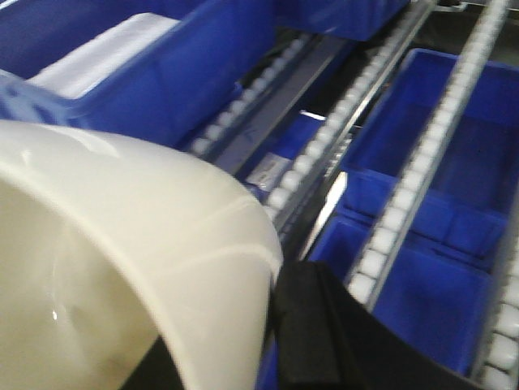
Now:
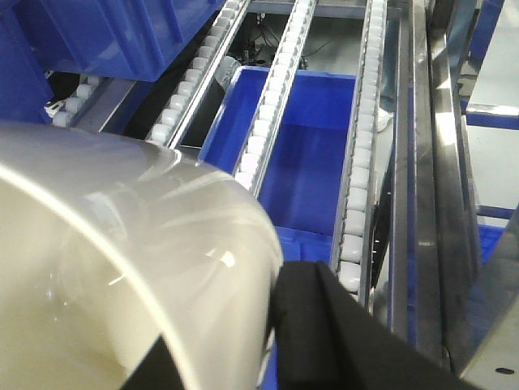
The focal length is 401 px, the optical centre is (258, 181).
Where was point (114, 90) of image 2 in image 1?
[324, 47]
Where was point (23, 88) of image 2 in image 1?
[258, 34]
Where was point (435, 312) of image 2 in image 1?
out of view
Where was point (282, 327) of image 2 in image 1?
on the gripper
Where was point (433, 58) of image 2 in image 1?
out of view
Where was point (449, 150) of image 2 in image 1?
out of view
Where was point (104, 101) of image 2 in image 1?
[315, 54]
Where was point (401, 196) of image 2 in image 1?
out of view
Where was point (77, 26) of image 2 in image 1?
out of view
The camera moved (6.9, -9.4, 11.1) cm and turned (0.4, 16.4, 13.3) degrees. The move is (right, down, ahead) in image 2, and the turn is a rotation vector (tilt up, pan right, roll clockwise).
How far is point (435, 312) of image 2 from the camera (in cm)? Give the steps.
Match in image 1: out of view, so can't triangulate
Estimated depth ≈ 37.4 cm
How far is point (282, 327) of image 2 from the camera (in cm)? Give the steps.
Match in image 1: it moves with the camera, so can't triangulate
Estimated depth ≈ 8.9 cm
